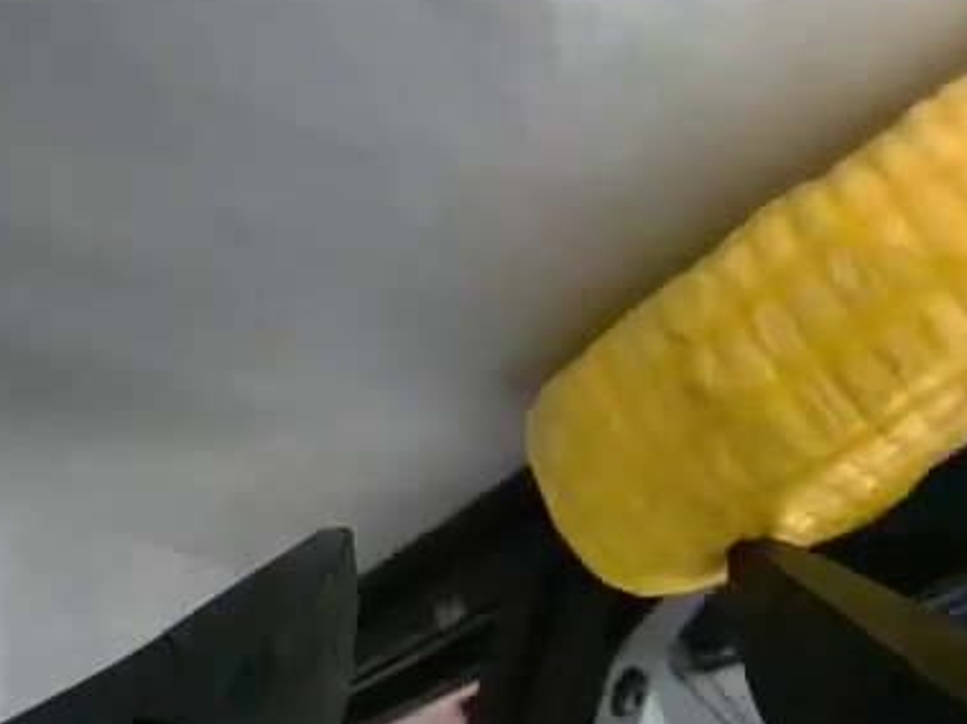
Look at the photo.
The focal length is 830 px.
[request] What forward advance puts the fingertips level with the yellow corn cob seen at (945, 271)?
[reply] Looks like 0.6 cm.
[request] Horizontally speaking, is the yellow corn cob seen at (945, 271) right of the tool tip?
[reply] yes
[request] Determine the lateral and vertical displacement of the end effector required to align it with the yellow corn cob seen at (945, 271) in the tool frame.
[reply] It's 4.9 cm to the right and 3.8 cm up.
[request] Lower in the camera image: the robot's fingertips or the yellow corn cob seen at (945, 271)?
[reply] The robot's fingertips are lower in the camera image.
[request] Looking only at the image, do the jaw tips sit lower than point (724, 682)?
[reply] No.
